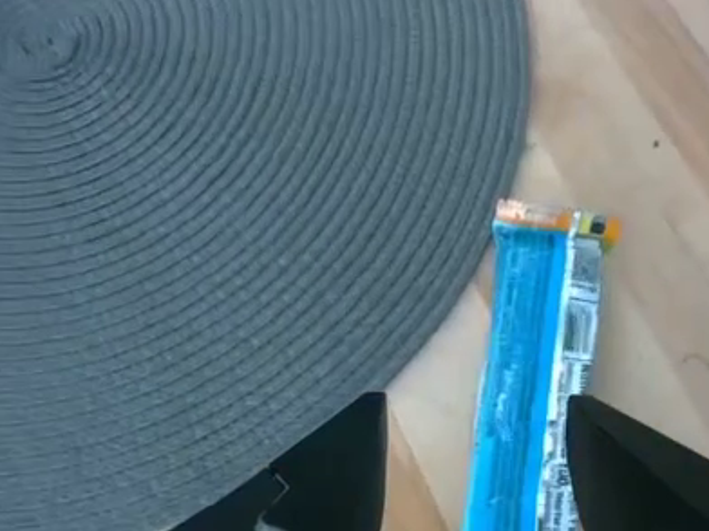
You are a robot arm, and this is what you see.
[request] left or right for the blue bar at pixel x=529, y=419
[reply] right
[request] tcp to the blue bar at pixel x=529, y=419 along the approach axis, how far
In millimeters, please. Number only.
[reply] 61
